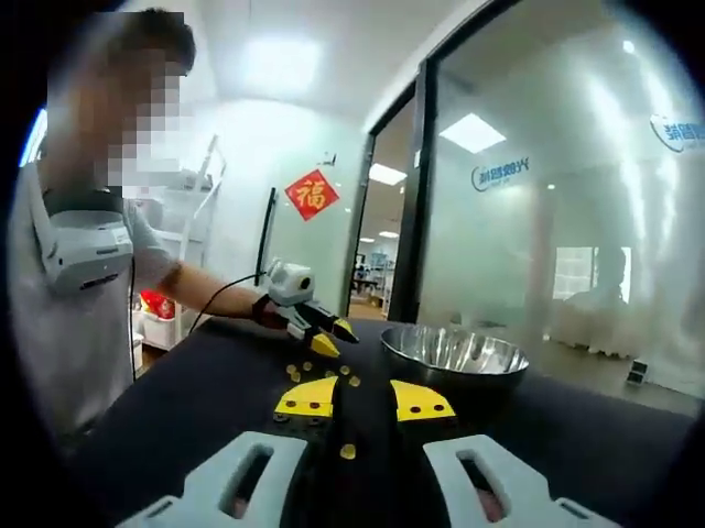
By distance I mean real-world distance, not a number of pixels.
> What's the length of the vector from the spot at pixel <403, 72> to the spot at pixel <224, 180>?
around 1.79 m
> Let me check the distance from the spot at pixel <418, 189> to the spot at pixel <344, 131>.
around 1.41 m
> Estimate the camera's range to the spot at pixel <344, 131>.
around 1.92 m
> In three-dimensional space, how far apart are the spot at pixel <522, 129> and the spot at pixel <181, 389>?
around 0.95 m
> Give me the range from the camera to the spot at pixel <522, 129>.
around 0.49 m
